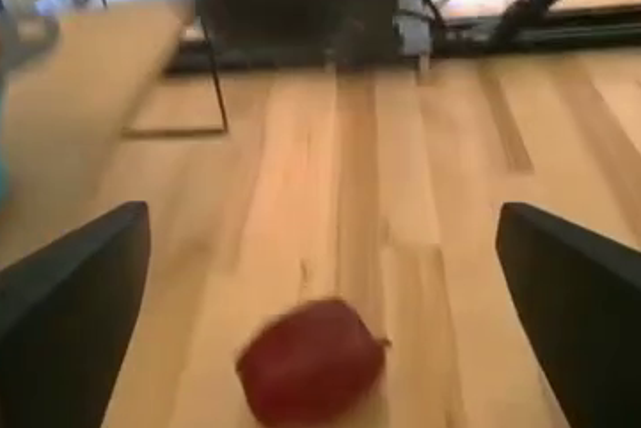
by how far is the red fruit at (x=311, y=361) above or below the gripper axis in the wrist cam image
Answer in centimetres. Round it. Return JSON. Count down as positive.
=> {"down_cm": 17}
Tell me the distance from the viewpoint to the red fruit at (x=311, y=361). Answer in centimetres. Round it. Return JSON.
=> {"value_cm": 31}
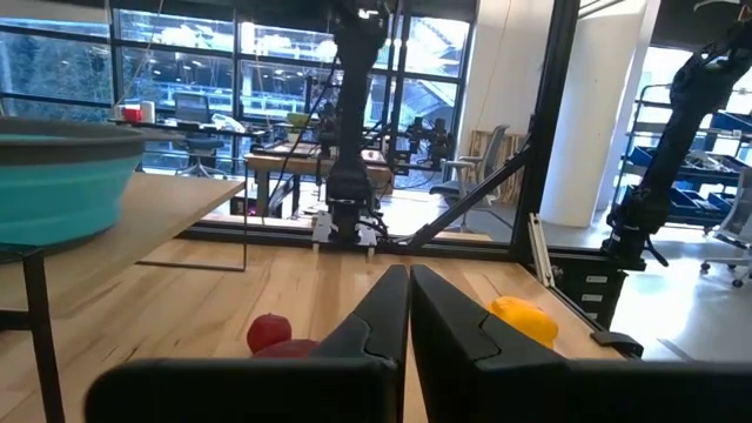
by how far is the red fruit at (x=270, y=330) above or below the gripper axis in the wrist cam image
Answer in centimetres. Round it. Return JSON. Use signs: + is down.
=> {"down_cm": 19}
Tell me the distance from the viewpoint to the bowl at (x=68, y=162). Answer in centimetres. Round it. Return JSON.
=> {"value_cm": 24}
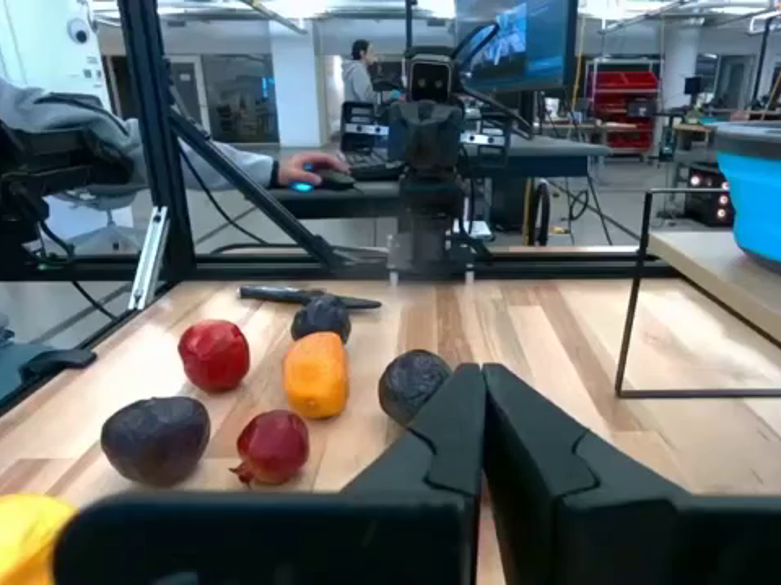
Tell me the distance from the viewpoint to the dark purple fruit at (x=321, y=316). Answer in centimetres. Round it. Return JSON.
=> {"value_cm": 52}
